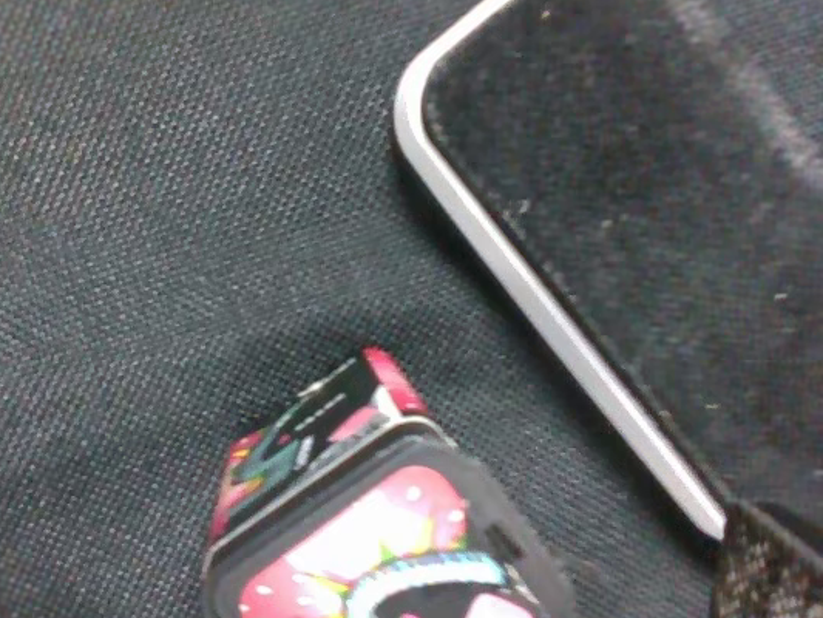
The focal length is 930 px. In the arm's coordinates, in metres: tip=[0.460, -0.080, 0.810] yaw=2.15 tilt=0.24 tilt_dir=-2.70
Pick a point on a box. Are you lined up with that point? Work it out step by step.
Box: pixel (383, 575)
Spot straight below the gripper: (357, 562)
Gap right in the image ≈ 0.003 m
Gap up in the image ≈ -0.002 m
Image right, in the arm's axes = (cos(yaw), sin(yaw)) = (cos(2.15), sin(2.15)) = (-0.547, 0.837)
Image up, in the arm's axes = (-sin(yaw), cos(yaw)) = (-0.837, -0.547)
Move = gap right · image right + gap up · image up = 0.003 · (-0.547, 0.837) + (-0.002) · (-0.837, -0.547) = (0.000, 0.004) m
Goal = tip + move = (0.460, -0.080) + (0.000, 0.004) = (0.460, -0.076) m
Distance to move = √(0.000² + 0.004²) = 0.004 m
Lined up (within 0.02 m)? 0.004 < 0.02, so yes
